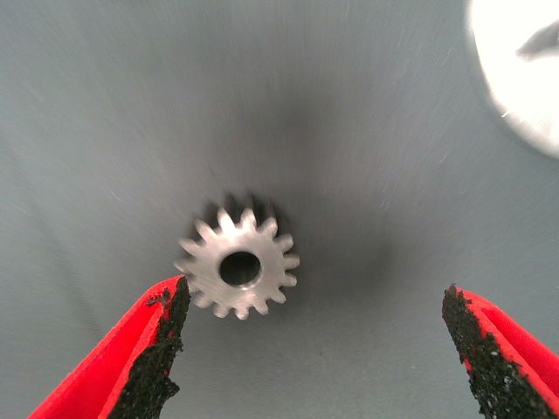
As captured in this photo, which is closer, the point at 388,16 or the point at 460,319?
the point at 460,319

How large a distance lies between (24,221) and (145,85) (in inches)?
2.83

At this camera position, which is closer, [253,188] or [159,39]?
[159,39]

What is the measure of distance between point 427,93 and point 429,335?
0.395 feet

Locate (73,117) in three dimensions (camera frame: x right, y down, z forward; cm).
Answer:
(-7.6, -3.5, 12.1)

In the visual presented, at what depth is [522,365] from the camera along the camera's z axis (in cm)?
6.7

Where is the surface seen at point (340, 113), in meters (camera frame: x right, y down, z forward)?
(0.021, -0.039, 0.132)

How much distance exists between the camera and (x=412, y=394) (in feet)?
0.622

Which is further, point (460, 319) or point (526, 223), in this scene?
point (526, 223)

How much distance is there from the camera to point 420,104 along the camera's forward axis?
134 millimetres

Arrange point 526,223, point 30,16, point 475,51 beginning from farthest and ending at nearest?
point 526,223 > point 475,51 > point 30,16

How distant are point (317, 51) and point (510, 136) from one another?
0.296 feet

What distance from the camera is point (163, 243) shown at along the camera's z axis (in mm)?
141

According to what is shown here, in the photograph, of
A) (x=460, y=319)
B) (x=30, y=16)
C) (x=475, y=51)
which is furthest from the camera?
(x=475, y=51)

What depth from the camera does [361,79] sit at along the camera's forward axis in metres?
0.128

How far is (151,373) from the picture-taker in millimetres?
71

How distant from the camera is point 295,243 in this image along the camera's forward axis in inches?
5.86

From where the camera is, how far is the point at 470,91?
135mm

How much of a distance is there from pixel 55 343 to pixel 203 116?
0.121 m

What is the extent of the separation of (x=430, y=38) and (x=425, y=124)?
0.103 feet

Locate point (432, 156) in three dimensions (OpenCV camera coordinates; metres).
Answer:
(0.062, -0.024, 0.143)

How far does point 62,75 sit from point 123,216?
2.12 inches

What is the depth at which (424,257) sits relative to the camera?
0.159 m
